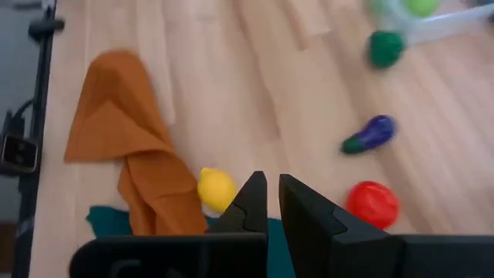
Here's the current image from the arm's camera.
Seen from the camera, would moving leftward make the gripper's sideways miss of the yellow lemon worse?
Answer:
no
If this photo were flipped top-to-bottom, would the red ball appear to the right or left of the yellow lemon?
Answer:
right
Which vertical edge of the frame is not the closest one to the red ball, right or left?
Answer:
left
